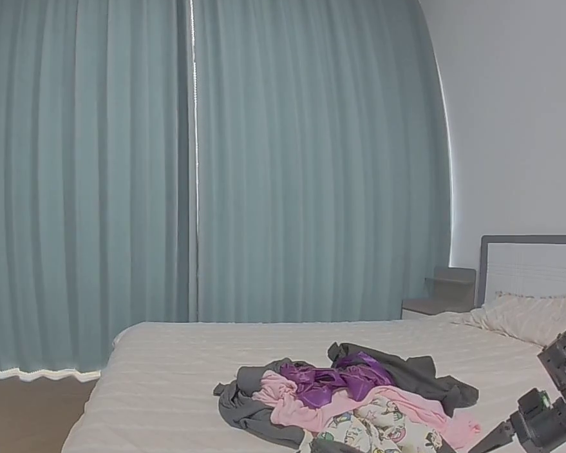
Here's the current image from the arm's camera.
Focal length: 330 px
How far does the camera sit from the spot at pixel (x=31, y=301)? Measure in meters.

1.467

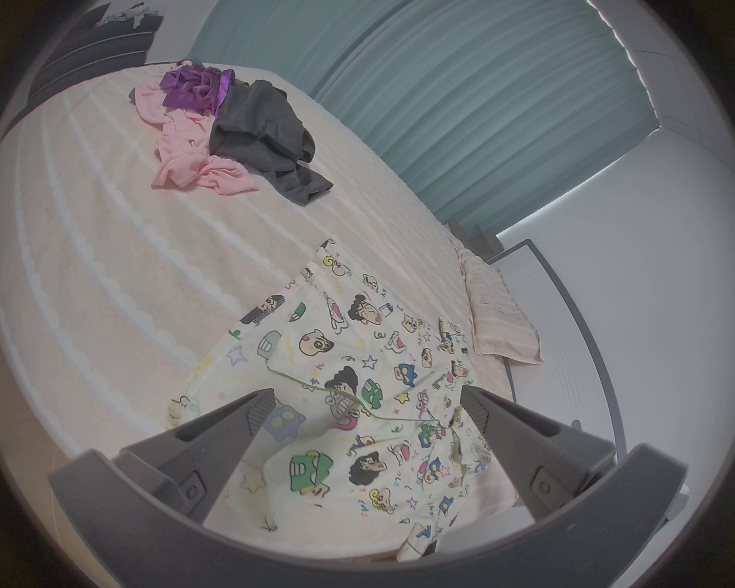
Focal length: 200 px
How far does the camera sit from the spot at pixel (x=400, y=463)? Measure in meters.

0.229

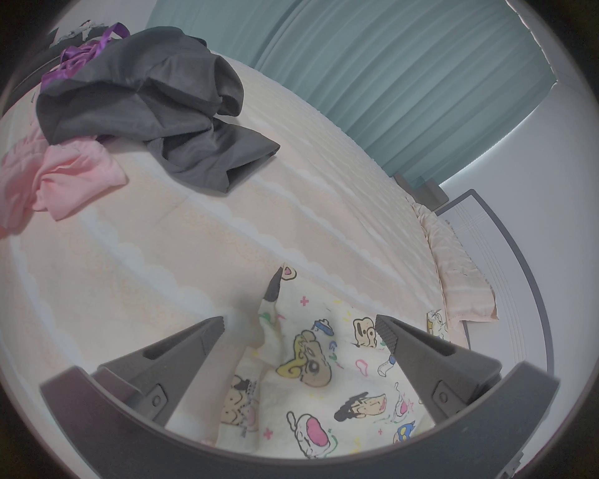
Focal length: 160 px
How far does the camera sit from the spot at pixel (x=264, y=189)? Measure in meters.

0.184

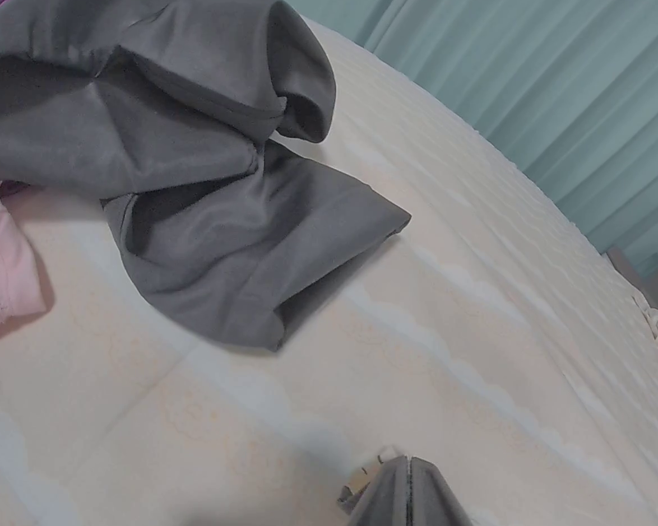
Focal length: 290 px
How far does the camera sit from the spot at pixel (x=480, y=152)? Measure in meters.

0.583

